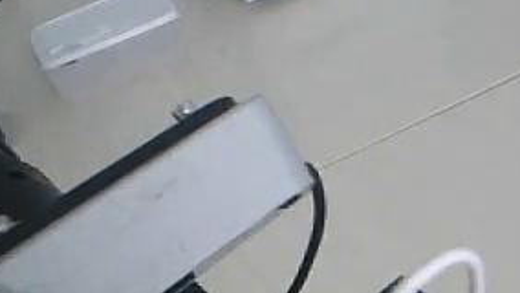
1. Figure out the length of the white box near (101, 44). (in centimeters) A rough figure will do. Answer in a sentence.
At full length, the white box near (101, 44) measures close to 18 cm.
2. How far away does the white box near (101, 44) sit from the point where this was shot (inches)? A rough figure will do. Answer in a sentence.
The white box near (101, 44) appears at a camera distance of 45 in.
